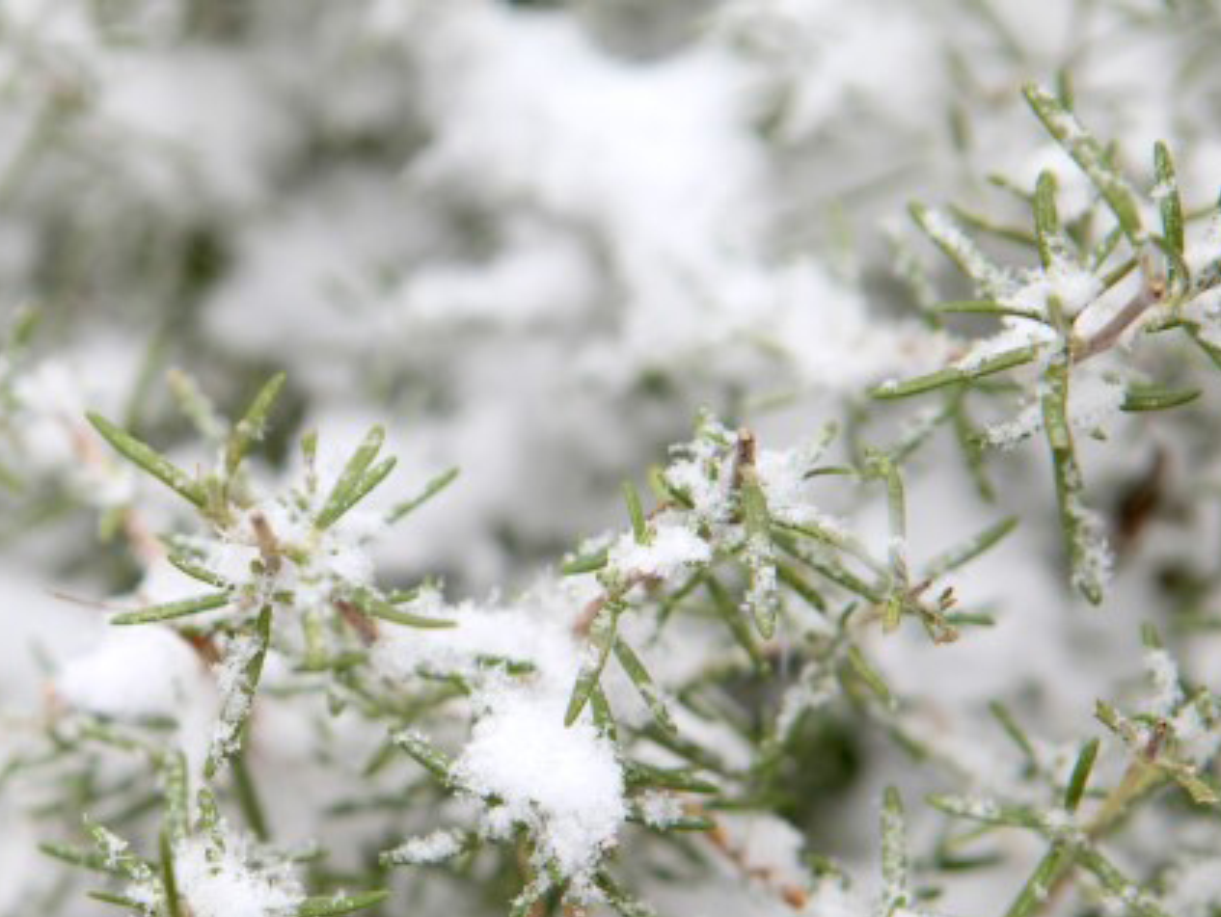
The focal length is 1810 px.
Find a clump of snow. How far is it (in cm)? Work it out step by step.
Position in the image: (545, 776)
Edges: (484, 695), (603, 854)
Span in the image = sqrt((603 - 484)^2 + (854 - 695)^2) = 199 px
Real span: about 2.2 cm
Distance from the camera = focal length * real span / span in the image = 1810 * 2.2 / 199 = 20.0 cm
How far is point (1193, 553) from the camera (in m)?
0.321
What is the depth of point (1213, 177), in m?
0.294
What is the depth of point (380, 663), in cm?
21.8
